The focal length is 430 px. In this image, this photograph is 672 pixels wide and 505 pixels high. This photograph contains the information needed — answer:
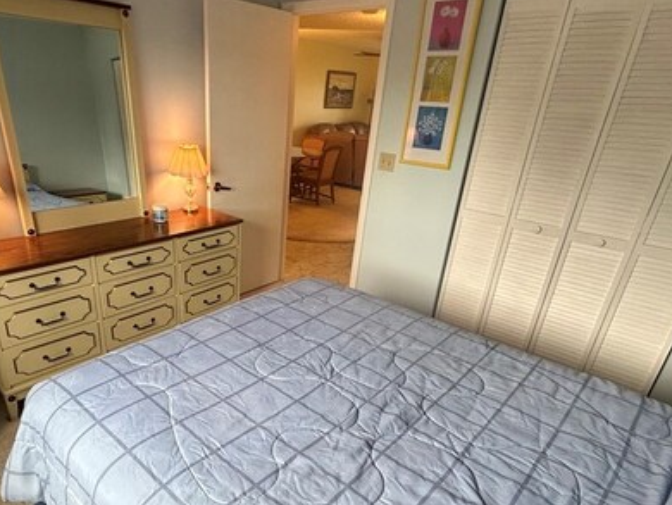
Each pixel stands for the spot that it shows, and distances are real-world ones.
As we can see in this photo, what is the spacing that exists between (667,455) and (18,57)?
291 centimetres

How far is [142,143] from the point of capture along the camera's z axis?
8.24 feet

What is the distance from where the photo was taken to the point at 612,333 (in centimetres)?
242

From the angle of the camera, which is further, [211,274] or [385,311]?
[211,274]

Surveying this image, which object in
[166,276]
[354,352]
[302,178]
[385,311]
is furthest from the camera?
[302,178]

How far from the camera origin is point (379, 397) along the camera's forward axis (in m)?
1.37

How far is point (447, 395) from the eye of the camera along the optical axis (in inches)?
56.2

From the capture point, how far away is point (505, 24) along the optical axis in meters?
2.47

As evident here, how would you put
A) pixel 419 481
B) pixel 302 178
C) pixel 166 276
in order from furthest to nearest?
pixel 302 178 > pixel 166 276 > pixel 419 481

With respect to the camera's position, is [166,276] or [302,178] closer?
[166,276]

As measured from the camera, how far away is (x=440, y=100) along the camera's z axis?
2680 millimetres

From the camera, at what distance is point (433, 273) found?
9.49 ft

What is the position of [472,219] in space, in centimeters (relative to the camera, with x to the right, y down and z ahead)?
(76, -16, 269)

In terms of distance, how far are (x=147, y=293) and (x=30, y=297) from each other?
0.62 metres

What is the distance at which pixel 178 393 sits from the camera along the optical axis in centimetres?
122

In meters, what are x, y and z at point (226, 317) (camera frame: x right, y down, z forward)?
(-0.46, 0.28, 1.72)

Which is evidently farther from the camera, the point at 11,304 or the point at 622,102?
the point at 622,102

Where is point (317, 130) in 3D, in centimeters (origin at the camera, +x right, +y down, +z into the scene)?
(-37, -196, 747)

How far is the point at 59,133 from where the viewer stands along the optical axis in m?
2.18

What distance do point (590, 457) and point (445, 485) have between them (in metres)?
0.44

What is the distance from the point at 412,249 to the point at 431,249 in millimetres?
124

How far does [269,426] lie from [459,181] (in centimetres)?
197

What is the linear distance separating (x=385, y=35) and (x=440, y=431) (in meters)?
2.36
